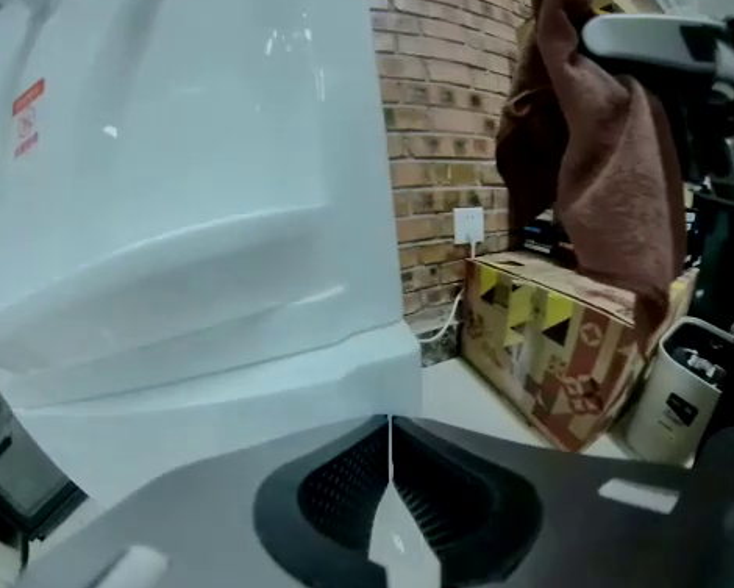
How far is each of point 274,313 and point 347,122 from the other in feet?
0.31

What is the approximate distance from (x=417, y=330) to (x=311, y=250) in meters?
0.54

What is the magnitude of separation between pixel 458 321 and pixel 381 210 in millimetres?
579

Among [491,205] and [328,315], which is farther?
[491,205]

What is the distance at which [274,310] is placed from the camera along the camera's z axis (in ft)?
0.34

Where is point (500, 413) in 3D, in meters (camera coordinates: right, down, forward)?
(0.296, 0.269, 0.443)

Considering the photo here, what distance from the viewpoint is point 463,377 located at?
57.0 centimetres

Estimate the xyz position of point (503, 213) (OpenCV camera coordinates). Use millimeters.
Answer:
(359, -217, 547)

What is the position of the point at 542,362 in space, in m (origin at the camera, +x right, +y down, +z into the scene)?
(0.317, 0.123, 0.351)

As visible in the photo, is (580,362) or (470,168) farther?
(470,168)

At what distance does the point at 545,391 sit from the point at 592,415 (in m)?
0.10

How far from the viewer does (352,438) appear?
0.268 ft

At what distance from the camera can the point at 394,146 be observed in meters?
0.44

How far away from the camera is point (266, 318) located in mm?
104

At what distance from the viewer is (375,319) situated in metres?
0.11

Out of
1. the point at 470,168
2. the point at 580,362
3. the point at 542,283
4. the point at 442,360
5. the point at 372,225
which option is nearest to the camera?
the point at 372,225

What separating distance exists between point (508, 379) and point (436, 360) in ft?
0.70

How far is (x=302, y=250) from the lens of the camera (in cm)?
9.2

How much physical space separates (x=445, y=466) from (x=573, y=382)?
0.39 meters

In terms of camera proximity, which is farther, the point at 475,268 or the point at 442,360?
the point at 442,360

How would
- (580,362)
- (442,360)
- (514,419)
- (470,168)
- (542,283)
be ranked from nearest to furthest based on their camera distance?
(580,362) < (542,283) < (514,419) < (470,168) < (442,360)

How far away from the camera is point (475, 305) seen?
21.00 inches

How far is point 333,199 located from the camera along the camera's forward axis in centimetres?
8.5
